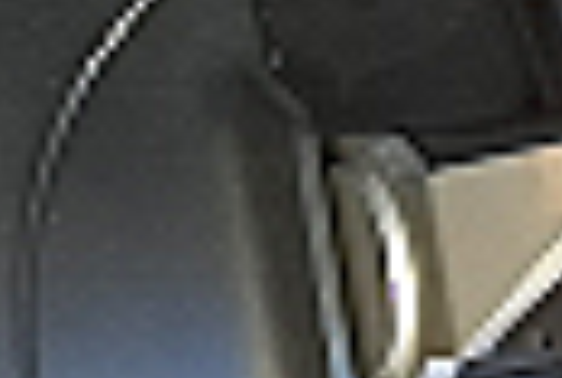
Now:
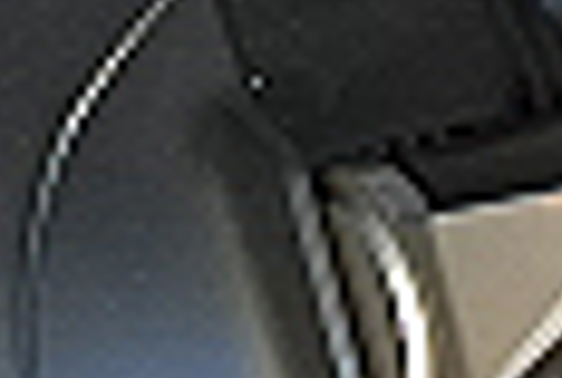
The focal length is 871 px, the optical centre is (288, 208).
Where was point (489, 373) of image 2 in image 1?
[471, 329]
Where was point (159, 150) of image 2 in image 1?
[176, 106]
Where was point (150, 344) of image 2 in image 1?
[146, 288]
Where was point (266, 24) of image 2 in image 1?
[292, 6]
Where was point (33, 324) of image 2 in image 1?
[36, 254]
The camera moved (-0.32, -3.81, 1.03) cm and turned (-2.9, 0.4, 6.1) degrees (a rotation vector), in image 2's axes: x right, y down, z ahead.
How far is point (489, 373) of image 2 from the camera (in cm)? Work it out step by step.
In image 1: (471, 329)
Lens distortion: small
Corrected for the turn = (471, 329) rotated by (2.9, -0.4, -6.1) degrees = (473, 265)
Parallax in y = 265 - 373 = -108 px
Pixels from centre = 265 - 208 = 57 px
Depth = (focal length · move down - pixels from centre · move ahead) / parallax = (871 · (-3.81) - 57 · 1.03) / (-108) = (-3318.51 - 58.71) / (-108) = -3377.22 / (-108) = 31.3 cm
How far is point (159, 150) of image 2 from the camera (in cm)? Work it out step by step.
In image 1: (176, 106)
Lens distortion: small
Corrected for the turn = (176, 106) rotated by (2.9, -0.4, -6.1) degrees = (156, 74)
Parallax in y = 74 - 150 = -76 px
Pixels from centre = 74 - 208 = -134 px
Depth = (focal length · move down - pixels from centre · move ahead) / parallax = (871 · (-3.81) - (-134) · 1.03) / (-76) = (-3318.51 - (-138.02)) / (-76) = -3180.49 / (-76) = 41.8 cm
